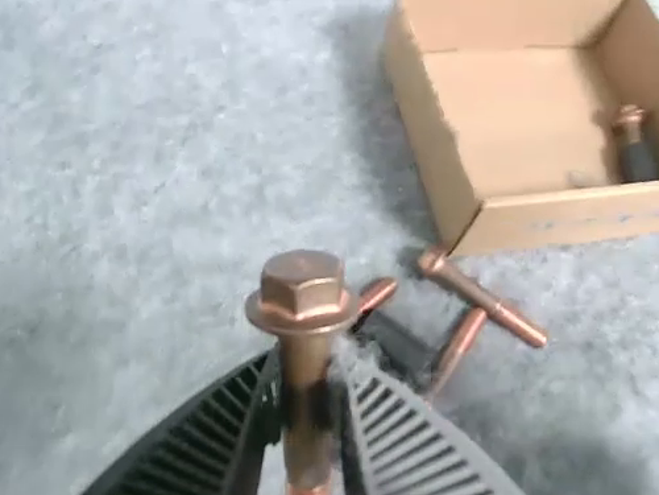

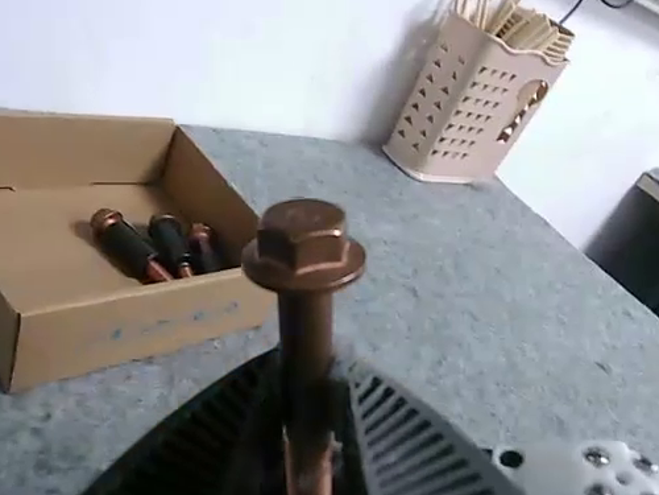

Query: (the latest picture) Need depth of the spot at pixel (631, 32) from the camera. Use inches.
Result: 30.6
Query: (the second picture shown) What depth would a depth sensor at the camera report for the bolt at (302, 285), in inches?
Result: 3.9
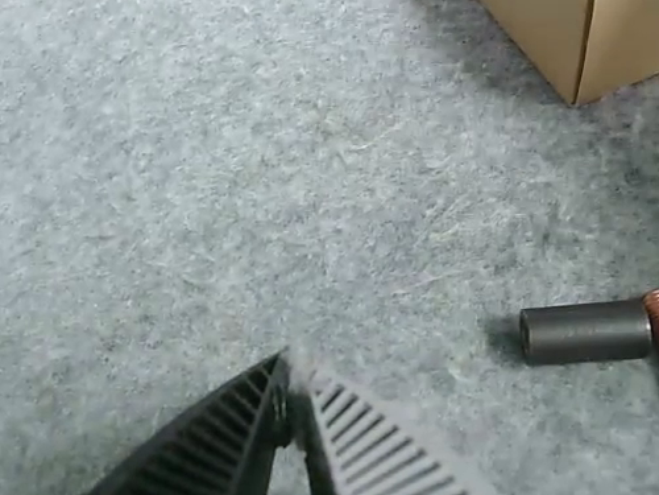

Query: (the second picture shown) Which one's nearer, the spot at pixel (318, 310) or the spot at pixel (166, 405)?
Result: spot at pixel (318, 310)
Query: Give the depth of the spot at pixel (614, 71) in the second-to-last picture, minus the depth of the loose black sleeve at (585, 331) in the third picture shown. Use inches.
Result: 25.4
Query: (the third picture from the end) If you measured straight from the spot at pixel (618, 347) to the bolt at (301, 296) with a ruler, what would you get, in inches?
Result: 9.6
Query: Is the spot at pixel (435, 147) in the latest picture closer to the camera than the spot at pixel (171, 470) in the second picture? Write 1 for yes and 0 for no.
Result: 0
